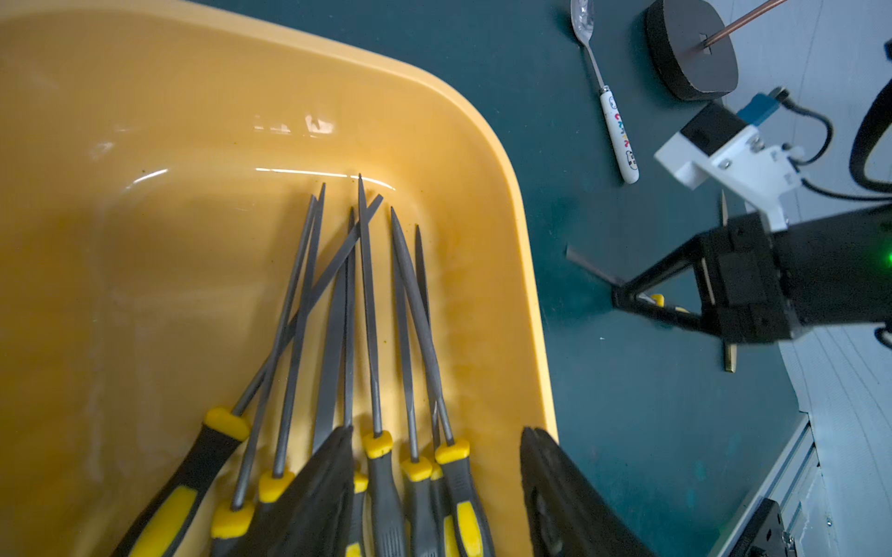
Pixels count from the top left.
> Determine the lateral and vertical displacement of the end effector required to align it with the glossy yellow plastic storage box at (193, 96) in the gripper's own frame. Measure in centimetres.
8.3 centimetres to the left, 9.0 centimetres up
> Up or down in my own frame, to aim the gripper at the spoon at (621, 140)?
Up
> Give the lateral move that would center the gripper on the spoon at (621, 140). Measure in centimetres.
16.3 centimetres to the right
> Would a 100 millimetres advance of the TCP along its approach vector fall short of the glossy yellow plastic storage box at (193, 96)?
Nope
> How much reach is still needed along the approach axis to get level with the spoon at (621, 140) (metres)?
0.243 metres
